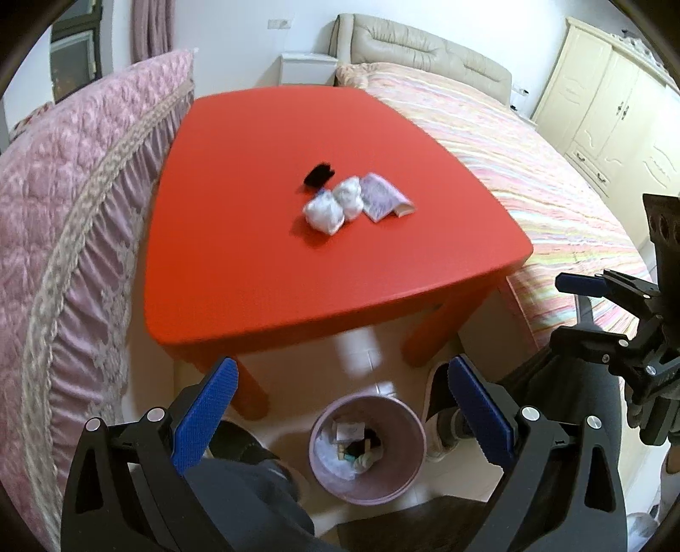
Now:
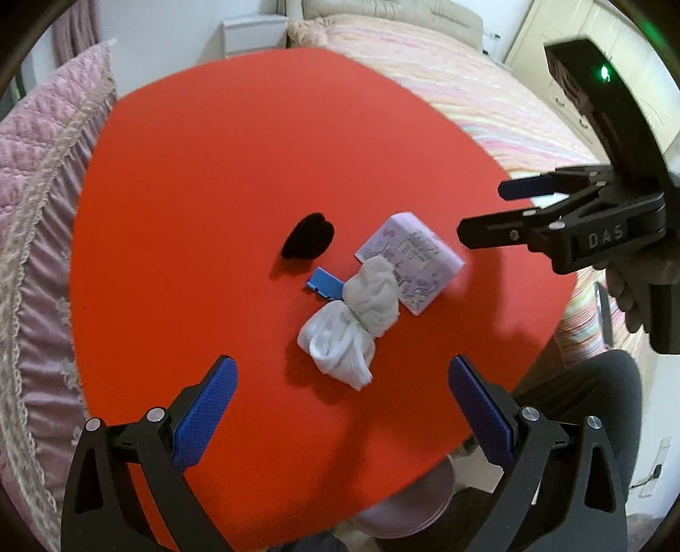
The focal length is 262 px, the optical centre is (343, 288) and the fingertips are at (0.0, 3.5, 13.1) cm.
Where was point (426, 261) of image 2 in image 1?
[385, 194]
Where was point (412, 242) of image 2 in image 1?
[380, 185]
